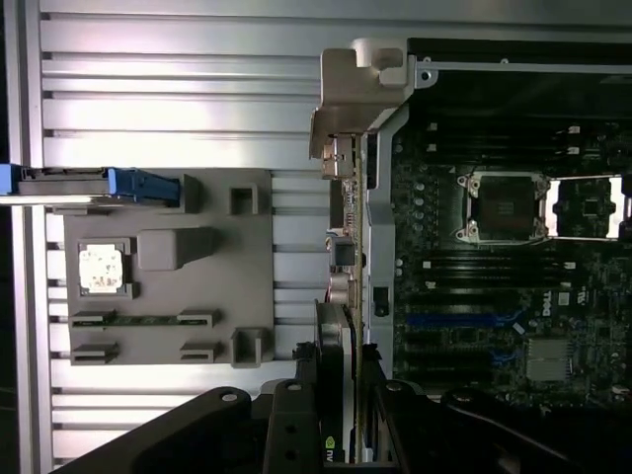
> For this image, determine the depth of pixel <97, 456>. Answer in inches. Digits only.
2.9
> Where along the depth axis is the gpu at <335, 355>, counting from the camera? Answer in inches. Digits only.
5.2
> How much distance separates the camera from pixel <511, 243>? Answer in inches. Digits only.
15.8
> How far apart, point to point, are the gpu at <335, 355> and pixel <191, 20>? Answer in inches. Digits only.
16.0
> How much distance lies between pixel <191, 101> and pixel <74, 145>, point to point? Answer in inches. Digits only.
5.3
